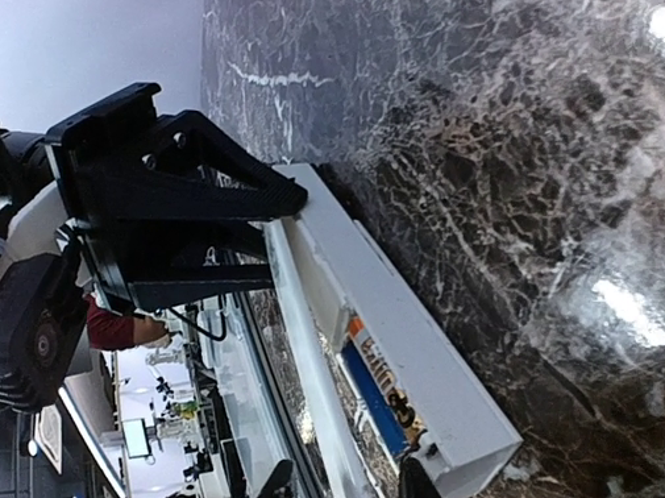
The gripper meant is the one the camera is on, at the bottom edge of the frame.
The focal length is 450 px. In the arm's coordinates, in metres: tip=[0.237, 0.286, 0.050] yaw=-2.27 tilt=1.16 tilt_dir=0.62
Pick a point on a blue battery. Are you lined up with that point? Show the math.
Blue battery: pixel (391, 432)
Spot straight below the gripper: (420, 454)
Error right in the image ≈ -0.012 m
Error up in the image ≈ -0.001 m
Image right, in the arm's axes = (cos(yaw), sin(yaw)) = (cos(-2.27), sin(-2.27)) = (-0.644, -0.765)
Image up, in the arm's axes = (-sin(yaw), cos(yaw)) = (0.765, -0.644)
Move = error right · image right + error up · image up = -0.012 · (-0.644, -0.765) + (-0.001) · (0.765, -0.644) = (0.007, 0.010) m
Target = tip + move = (0.237, 0.286) + (0.007, 0.010) = (0.244, 0.296) m
Distance to move = √(0.007² + 0.010²) = 0.012 m
Lined up (within 0.02 m)? 0.012 < 0.02, so yes
